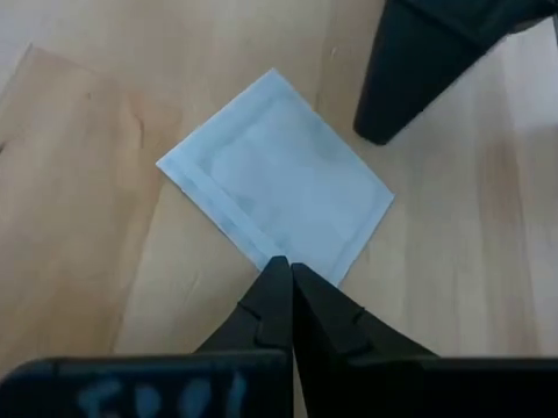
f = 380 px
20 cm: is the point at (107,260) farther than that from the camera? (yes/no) no
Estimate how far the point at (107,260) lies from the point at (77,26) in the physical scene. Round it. The distance is about 7 cm.
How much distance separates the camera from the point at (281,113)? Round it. 13 cm.
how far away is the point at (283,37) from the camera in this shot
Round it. Around 14 cm.
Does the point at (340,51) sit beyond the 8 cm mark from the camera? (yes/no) yes
